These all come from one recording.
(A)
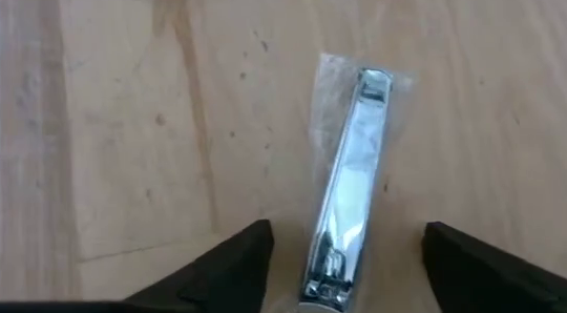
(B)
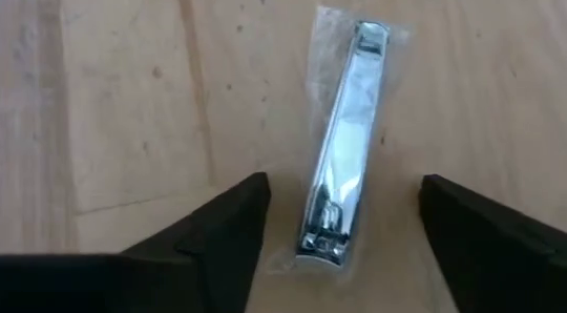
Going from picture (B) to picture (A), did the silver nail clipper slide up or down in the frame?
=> down
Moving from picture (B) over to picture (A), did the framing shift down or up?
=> up
